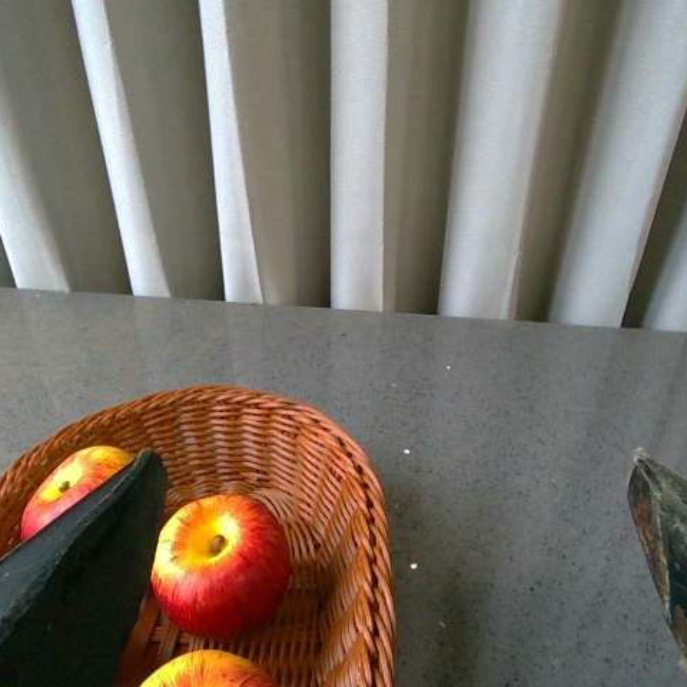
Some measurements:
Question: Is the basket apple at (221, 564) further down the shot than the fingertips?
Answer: Yes

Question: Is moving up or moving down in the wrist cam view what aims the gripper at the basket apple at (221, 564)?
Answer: Down

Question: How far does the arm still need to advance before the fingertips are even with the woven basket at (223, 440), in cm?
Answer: 25.0 centimeters

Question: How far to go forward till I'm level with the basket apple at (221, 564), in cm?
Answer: 11.0 centimeters

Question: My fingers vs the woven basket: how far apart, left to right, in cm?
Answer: 9.3 centimeters to the left

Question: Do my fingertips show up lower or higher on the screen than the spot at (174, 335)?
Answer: Lower

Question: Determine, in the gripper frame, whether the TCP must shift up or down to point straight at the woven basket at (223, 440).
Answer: Down

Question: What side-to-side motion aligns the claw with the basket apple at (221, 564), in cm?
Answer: 6.6 centimeters to the left

